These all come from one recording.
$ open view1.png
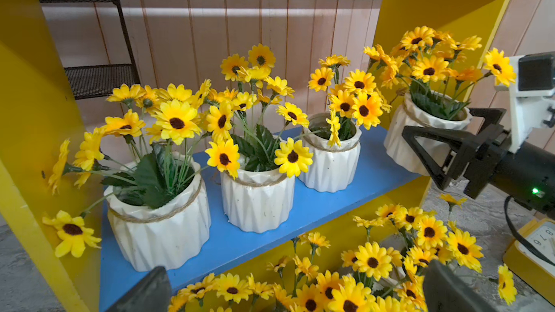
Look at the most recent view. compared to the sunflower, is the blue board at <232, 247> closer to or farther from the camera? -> Farther.
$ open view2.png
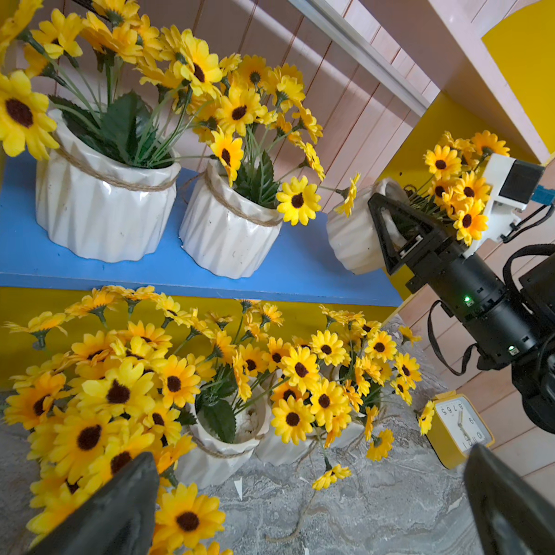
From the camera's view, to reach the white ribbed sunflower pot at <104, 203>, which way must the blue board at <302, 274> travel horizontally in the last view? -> Left.
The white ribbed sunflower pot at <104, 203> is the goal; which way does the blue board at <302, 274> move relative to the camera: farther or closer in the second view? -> Closer.
